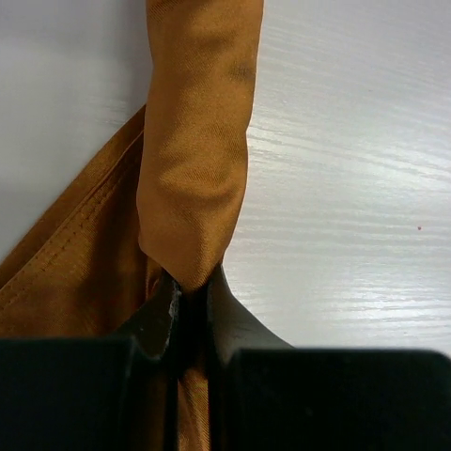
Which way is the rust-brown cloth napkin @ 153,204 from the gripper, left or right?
left
